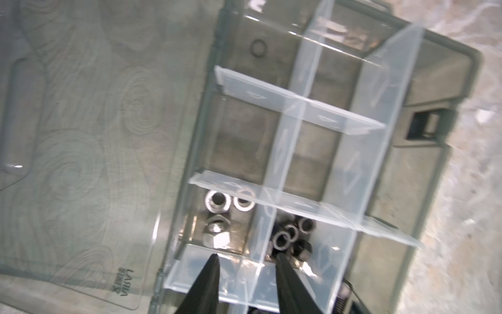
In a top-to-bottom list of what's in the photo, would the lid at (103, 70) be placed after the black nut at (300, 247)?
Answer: no
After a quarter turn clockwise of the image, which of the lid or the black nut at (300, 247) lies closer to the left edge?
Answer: the black nut
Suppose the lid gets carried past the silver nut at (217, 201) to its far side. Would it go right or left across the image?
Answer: right
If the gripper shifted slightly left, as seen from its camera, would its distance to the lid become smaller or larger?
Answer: smaller
